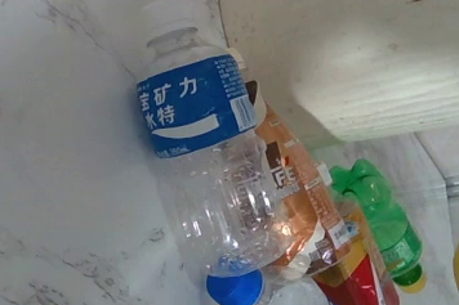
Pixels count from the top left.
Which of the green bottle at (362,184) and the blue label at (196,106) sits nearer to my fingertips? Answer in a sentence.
Checking the green bottle at (362,184) against the blue label at (196,106), the one nearer my gripper is the blue label.

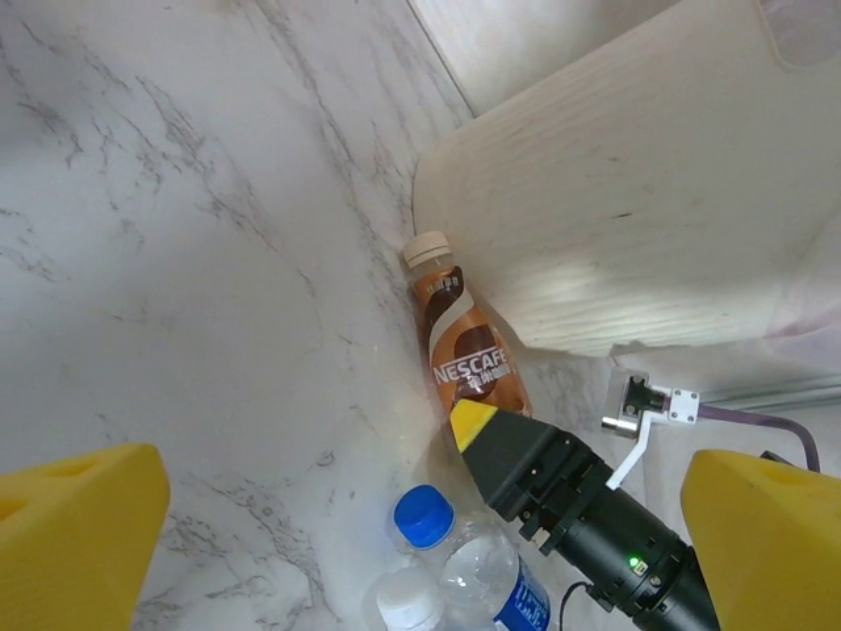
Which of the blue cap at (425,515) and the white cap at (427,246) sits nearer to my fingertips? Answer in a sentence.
Checking the blue cap at (425,515) against the white cap at (427,246), the one nearer my gripper is the blue cap.

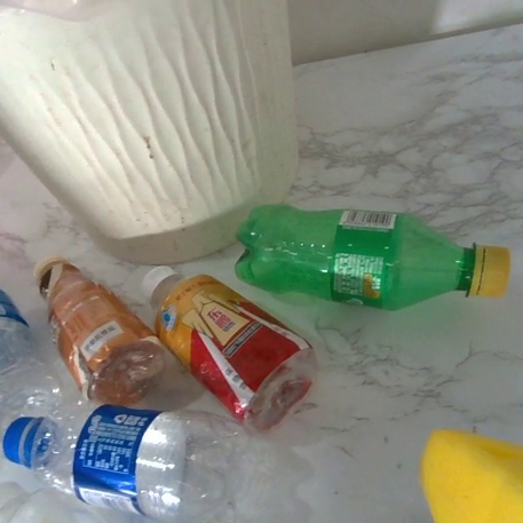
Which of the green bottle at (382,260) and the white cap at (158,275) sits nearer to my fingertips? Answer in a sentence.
Checking the green bottle at (382,260) against the white cap at (158,275), the one nearer my gripper is the green bottle.

